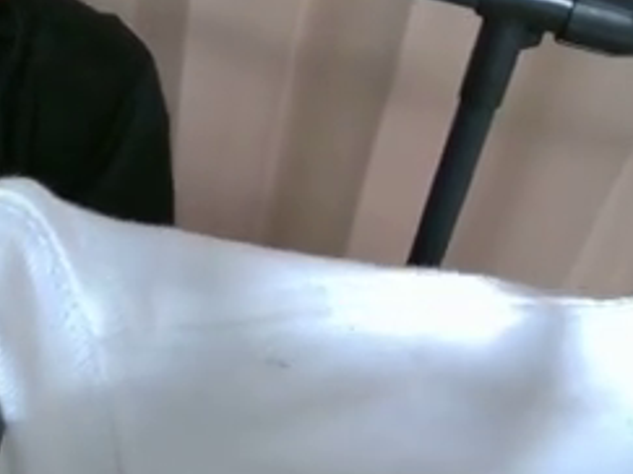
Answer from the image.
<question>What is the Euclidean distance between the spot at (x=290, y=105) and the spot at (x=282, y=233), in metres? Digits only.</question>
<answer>0.147</answer>
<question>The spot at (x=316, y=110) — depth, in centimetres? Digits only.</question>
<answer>86.5</answer>
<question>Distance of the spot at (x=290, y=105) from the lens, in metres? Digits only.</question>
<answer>0.863</answer>
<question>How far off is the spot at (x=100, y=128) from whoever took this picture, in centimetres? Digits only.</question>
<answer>58.3</answer>
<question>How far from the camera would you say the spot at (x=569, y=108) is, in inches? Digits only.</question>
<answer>32.4</answer>
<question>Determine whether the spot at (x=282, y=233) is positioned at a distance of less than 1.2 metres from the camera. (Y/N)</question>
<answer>Y</answer>
